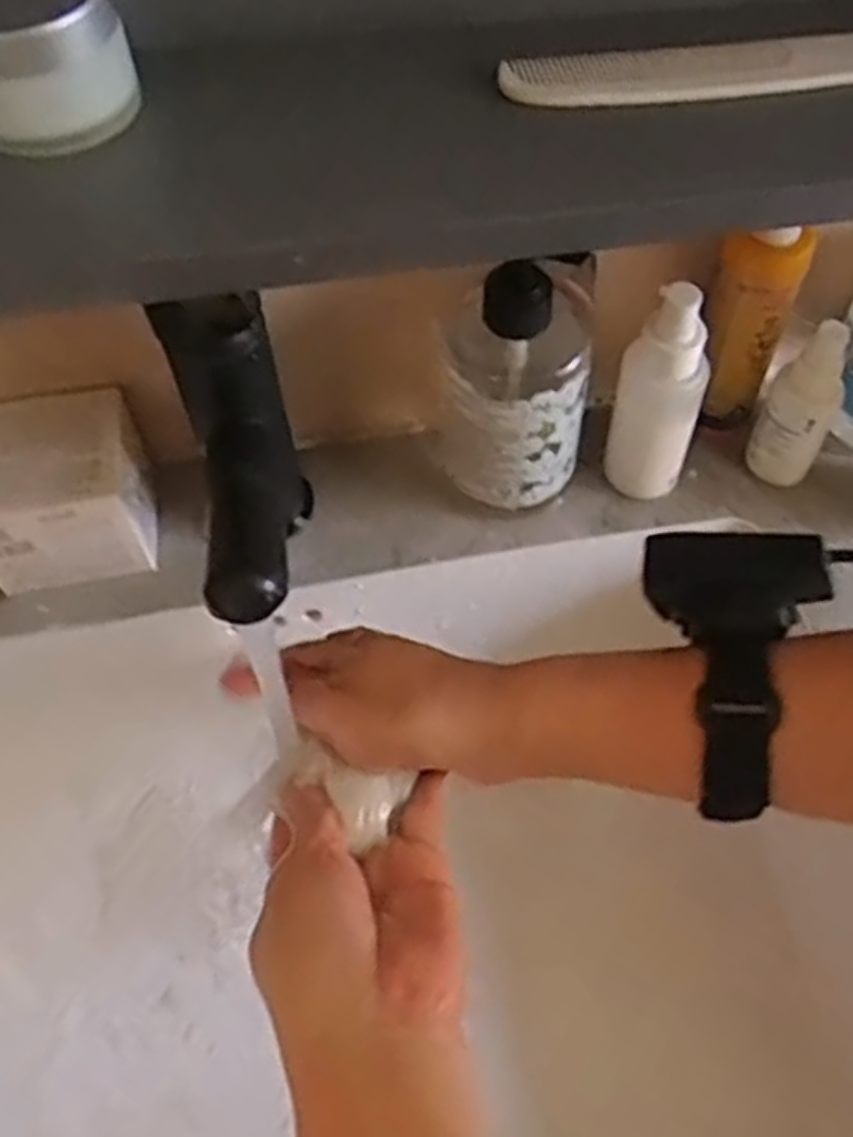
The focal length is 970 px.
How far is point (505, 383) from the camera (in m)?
0.434
